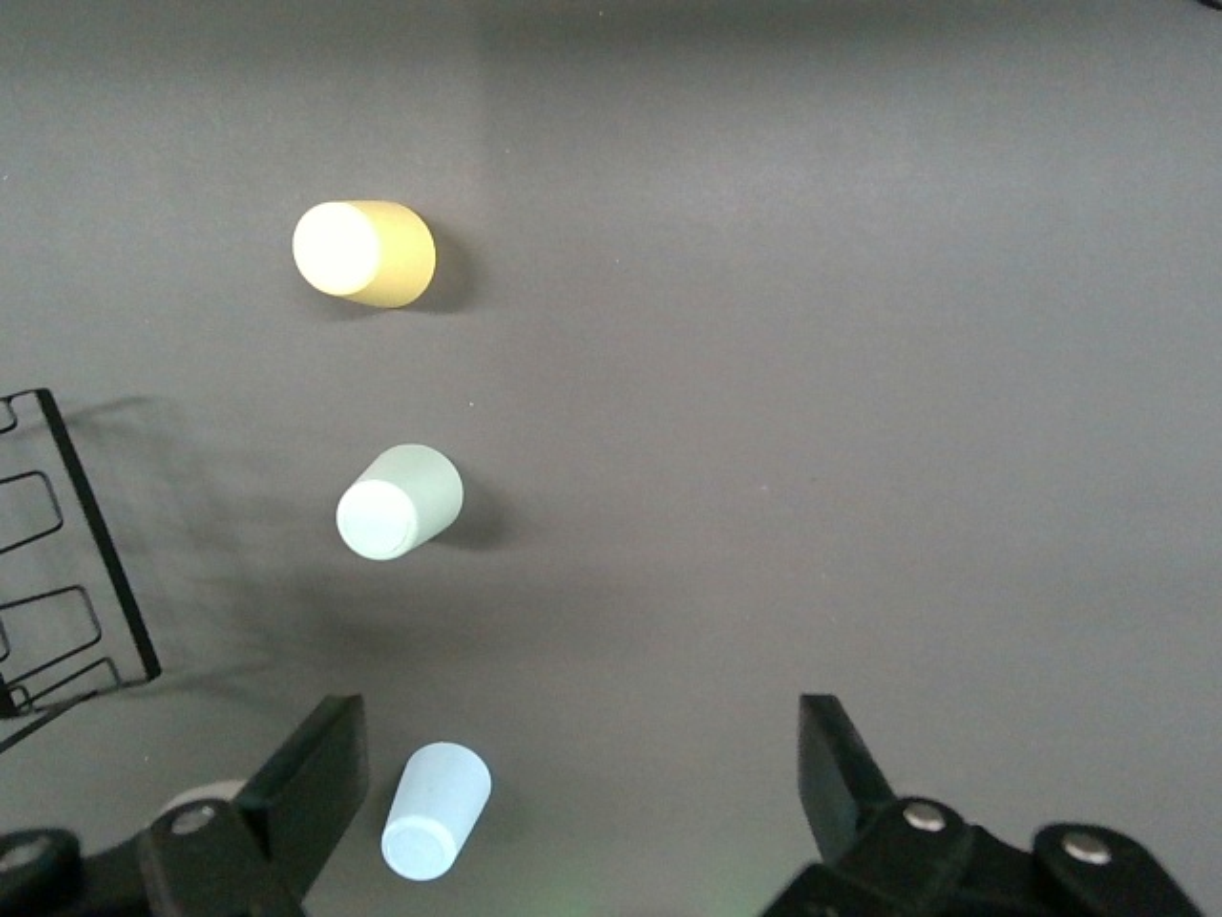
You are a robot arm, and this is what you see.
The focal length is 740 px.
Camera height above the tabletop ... 55.2 cm
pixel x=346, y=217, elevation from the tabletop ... 8.1 cm
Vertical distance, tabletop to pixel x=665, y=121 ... 0.0 cm
